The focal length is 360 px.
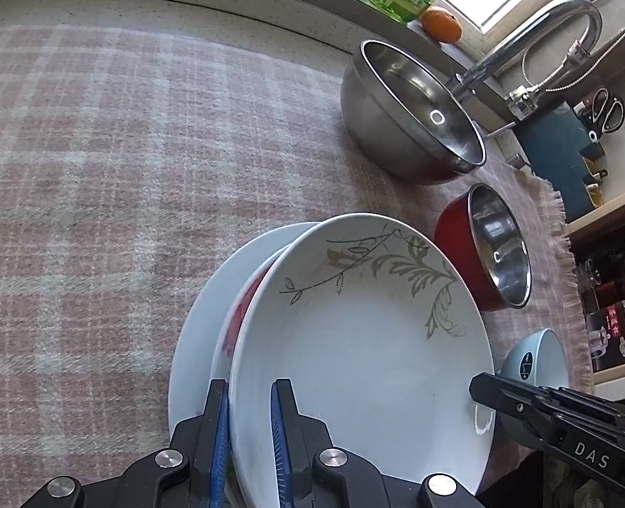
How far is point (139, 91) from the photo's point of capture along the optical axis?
8.24 inches

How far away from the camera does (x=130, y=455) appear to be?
12.5cm

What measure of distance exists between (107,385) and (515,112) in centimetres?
64.5

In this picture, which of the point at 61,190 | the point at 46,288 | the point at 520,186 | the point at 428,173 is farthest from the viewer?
the point at 520,186

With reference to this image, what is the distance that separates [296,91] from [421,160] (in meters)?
0.128

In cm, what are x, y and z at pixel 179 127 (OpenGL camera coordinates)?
(-8.4, 8.6, -21.2)

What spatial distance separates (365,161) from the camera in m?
0.299

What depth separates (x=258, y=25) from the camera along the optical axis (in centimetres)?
39.3

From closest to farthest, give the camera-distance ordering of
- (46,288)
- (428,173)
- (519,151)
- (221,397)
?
(221,397)
(46,288)
(428,173)
(519,151)

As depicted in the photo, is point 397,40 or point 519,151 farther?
point 519,151

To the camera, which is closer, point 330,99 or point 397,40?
point 330,99

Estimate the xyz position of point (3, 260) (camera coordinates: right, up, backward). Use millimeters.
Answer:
(-149, 2, -125)

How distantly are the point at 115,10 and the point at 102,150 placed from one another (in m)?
0.256

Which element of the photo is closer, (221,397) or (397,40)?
(221,397)

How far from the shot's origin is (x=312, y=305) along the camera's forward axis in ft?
0.543

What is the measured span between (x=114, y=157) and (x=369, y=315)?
6.75 inches

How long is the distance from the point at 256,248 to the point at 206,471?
0.381 feet

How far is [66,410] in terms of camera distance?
117 mm

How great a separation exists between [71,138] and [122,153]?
0.035 metres

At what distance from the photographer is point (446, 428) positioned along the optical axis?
18.7 cm

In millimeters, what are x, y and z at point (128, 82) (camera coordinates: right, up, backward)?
(-123, 127, -207)

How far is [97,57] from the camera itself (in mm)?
204

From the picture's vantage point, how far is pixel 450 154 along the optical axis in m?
0.242
